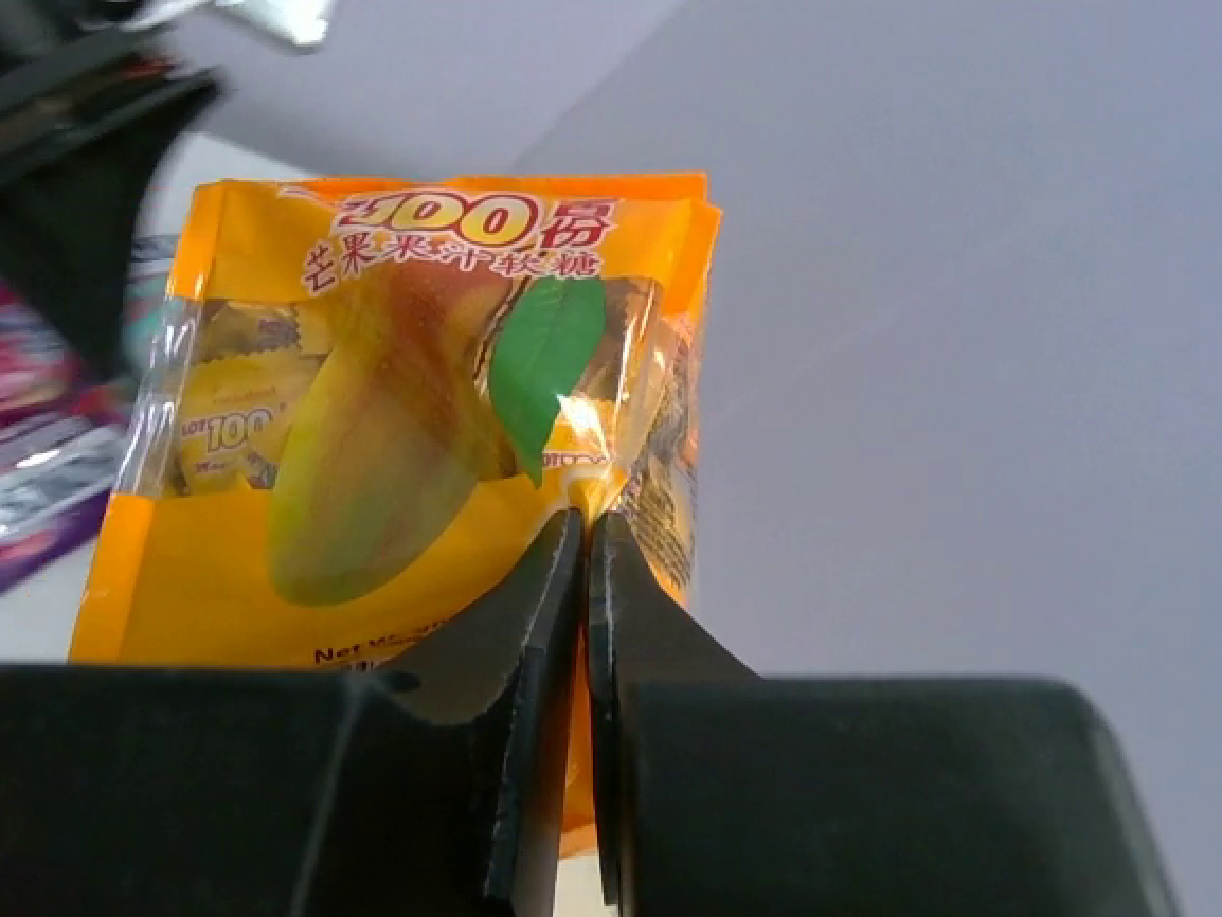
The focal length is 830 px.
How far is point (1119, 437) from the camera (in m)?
0.524
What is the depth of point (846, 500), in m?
0.640
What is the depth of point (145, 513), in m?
0.152
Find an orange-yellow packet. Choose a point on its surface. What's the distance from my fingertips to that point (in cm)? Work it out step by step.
Where the fingertips would meet: at (588, 532), depth: about 14.9 cm
Orange-yellow packet: at (403, 369), depth: about 15.7 cm
Forward = object depth - fingertip depth = 15.7 - 14.9 = 0.8 cm
Right of the fingertips: about -3.5 cm
Down from the fingertips: about -3.0 cm
Straight-line distance = sqrt(forward^2 + right^2 + down^2) = sqrt(0.8^2 + (-3.5)^2 + (-3.0)^2) = 4.7 cm
